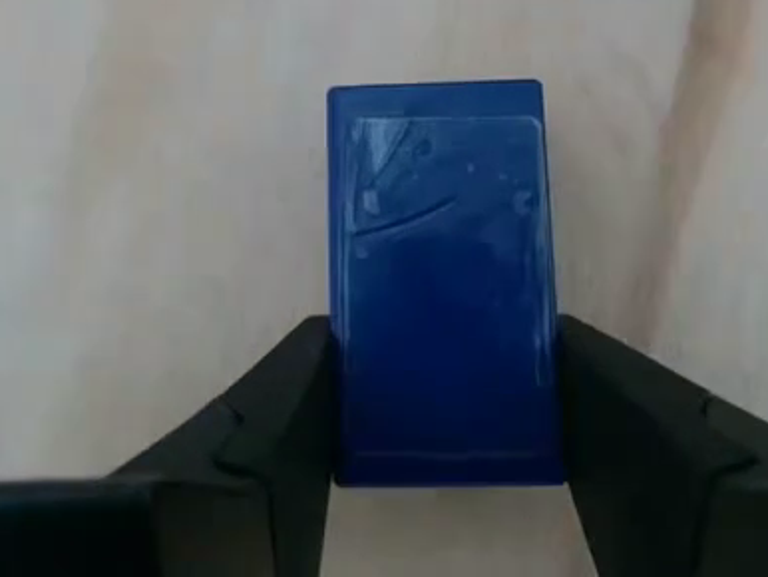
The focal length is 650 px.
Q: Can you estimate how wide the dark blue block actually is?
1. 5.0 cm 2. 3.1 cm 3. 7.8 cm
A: 2.
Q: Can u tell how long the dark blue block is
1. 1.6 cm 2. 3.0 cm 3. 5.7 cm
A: 3.
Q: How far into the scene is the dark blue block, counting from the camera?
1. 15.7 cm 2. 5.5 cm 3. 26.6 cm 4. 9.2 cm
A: 4.
